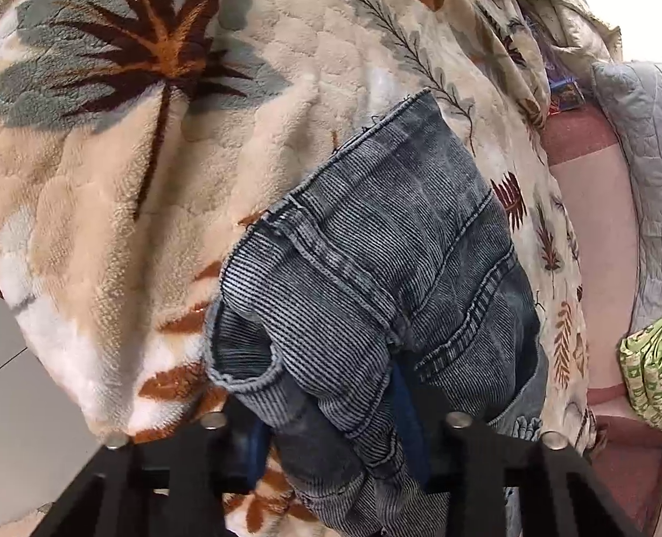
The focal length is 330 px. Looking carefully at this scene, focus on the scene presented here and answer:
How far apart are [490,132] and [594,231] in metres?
0.473

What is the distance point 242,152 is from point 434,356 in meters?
0.108

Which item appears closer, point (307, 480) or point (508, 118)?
point (307, 480)

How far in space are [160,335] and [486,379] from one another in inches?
5.30

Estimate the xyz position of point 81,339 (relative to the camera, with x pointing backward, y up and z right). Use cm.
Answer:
(-8.6, -2.4, -8.4)

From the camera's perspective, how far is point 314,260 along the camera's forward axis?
98 millimetres

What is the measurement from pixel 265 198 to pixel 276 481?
0.120m

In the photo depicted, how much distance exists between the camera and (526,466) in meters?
0.060

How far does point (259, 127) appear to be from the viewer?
0.399 ft

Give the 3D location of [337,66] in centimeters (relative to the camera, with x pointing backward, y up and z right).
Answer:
(-15.5, 10.9, 0.3)

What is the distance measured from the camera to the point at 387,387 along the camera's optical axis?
98mm

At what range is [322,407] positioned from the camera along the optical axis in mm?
89

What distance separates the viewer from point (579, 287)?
1.826ft

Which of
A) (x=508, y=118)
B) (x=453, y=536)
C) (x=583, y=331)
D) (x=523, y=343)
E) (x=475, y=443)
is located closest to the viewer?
(x=453, y=536)

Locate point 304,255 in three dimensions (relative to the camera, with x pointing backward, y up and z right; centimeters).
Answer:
(-9.7, 0.4, -0.8)

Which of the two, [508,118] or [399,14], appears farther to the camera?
[508,118]

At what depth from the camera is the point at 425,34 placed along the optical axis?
23.1 centimetres

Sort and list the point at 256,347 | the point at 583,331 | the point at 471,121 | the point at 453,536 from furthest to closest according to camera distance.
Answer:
1. the point at 583,331
2. the point at 471,121
3. the point at 256,347
4. the point at 453,536

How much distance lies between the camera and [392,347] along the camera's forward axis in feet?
0.338

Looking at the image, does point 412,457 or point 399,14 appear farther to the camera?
point 399,14

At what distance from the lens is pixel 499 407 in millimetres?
139

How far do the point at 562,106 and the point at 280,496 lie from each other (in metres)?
0.744

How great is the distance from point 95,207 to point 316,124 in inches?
3.92
